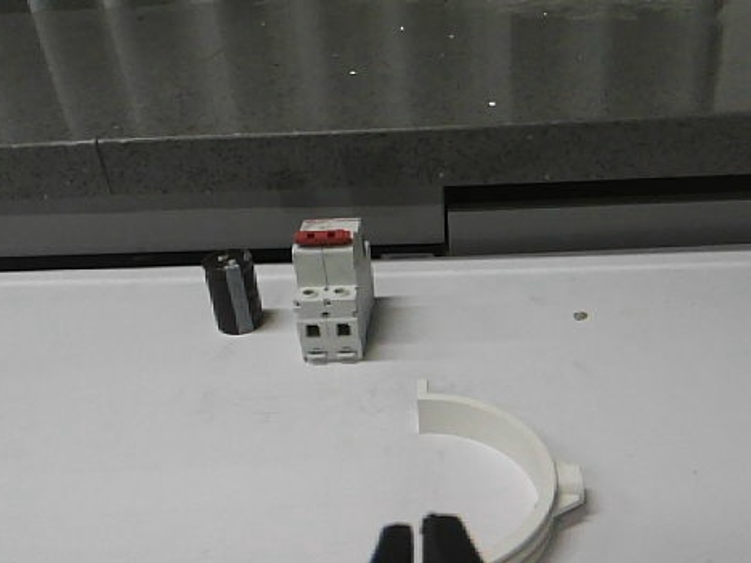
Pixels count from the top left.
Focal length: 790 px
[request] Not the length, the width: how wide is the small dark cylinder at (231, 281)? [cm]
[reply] Somewhere near 2.8 cm.
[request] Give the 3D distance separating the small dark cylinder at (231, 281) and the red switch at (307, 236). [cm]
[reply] That's roughly 6.4 cm.
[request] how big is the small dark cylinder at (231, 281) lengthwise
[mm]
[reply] 52 mm.
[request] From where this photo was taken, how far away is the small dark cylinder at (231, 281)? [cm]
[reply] The camera is 47.4 cm from the small dark cylinder at (231, 281).
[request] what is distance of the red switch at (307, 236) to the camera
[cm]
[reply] I'd say 43.9 cm.
